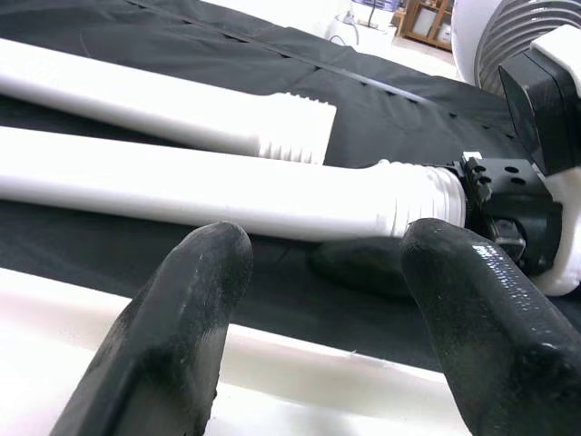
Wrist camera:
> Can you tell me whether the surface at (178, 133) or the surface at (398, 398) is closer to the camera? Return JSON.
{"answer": "surface at (398, 398)"}
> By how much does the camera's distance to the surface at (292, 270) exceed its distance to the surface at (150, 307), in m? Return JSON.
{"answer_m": 0.117}
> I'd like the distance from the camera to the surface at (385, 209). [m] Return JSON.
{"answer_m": 0.166}
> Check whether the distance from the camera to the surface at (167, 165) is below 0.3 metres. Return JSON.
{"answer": true}
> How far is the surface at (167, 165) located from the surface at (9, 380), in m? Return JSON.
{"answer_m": 0.096}
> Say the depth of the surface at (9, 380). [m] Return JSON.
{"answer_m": 0.108}
